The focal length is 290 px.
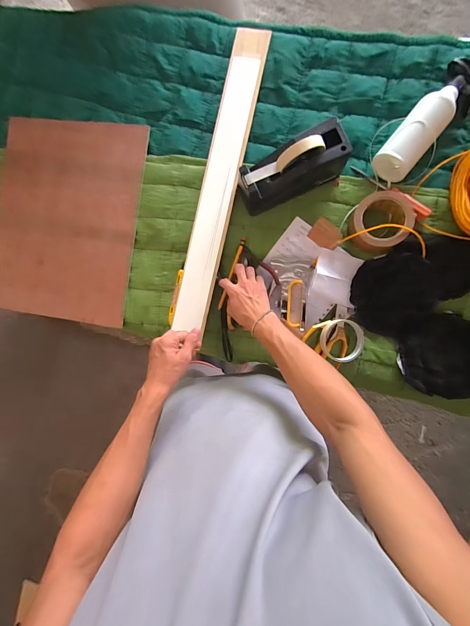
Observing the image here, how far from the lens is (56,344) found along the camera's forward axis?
5.576 ft

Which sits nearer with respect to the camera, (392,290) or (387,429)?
(392,290)

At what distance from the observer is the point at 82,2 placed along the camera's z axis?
2.832 feet

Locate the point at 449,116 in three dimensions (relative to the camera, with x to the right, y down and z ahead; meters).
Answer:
(0.388, -0.355, 0.514)

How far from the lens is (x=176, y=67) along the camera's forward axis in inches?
24.94

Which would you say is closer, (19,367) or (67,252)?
(67,252)

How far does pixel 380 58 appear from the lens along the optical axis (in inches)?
22.47

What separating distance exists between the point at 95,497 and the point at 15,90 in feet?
2.99

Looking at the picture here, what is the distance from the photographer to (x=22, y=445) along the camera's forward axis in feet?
5.79

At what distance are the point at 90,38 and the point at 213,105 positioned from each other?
0.33m

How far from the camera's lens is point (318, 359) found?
16.73 inches

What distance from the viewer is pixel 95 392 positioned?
1.88 m

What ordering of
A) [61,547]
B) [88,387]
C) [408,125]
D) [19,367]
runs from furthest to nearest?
1. [88,387]
2. [19,367]
3. [408,125]
4. [61,547]

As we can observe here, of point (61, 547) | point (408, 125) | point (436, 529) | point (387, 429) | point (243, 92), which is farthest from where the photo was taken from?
point (387, 429)

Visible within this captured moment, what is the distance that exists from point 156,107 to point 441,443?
1652 mm

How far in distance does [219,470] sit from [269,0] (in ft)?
6.46

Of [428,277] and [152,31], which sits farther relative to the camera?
[152,31]

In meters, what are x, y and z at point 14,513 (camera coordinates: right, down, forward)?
(-1.317, 1.203, 1.708)

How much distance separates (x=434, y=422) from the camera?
1.27 metres

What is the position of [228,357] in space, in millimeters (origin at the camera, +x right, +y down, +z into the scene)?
(-14, 97, 623)

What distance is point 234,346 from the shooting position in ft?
2.04

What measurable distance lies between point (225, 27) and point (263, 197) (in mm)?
410

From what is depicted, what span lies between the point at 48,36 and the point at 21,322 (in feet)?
4.58
